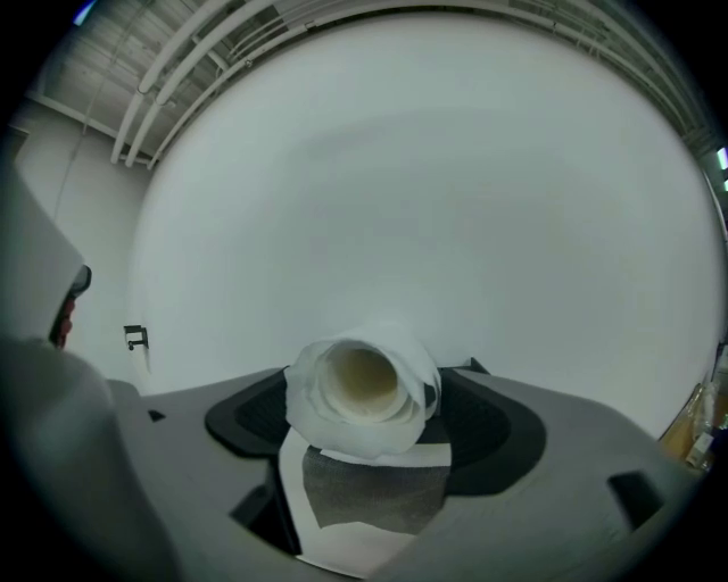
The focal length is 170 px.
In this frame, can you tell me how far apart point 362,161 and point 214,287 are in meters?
0.340

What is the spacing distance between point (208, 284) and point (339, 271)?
0.289m

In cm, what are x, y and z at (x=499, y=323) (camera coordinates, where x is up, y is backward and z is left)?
(-3.9, -15.7, -14.6)

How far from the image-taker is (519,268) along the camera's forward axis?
0.155 meters

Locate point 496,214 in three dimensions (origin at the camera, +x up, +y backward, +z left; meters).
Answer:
(0.086, -0.164, -0.154)

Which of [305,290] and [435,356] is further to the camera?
[305,290]

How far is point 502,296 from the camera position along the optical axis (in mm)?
158

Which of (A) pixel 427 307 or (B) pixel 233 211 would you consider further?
(B) pixel 233 211

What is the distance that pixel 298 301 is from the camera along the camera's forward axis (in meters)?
0.218

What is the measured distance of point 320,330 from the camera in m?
0.207

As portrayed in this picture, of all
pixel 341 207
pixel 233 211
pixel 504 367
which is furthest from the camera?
pixel 233 211

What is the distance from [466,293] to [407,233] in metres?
0.094

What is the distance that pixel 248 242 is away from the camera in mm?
251

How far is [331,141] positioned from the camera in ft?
0.751

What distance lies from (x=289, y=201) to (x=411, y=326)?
248 millimetres

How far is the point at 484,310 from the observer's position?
0.533 ft

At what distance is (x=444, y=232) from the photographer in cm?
17.9

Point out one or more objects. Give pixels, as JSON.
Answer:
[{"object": "toilet paper roll", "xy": [362, 390]}, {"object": "loose sheet", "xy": [354, 501]}]
